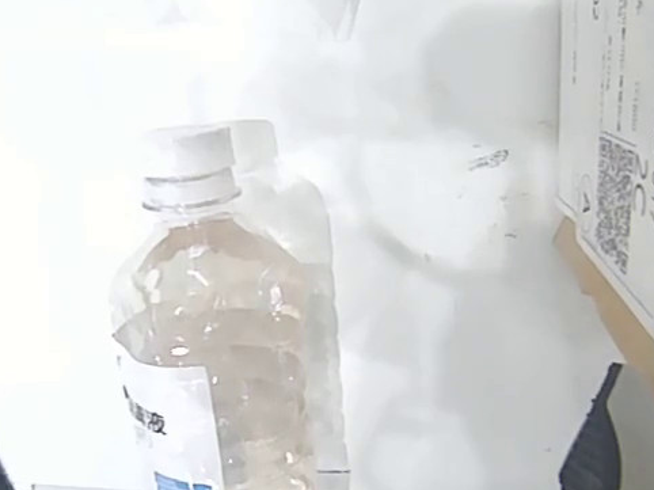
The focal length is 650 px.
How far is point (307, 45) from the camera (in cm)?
21.5
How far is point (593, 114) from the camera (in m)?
0.154
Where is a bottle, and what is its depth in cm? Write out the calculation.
Pixel: (210, 300)
Opposite edges: (124, 383), (304, 371)
Span in the image = √((304 - 124)² + (383 - 371)²) = 180 px
Real span ≈ 6.5 cm
Distance from the camera = focal length × real span / span in the image = 650 × 6.5 / 180 = 23.5 cm
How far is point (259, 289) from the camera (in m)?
0.229
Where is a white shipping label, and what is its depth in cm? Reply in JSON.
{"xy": [168, 399], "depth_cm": 20.6}
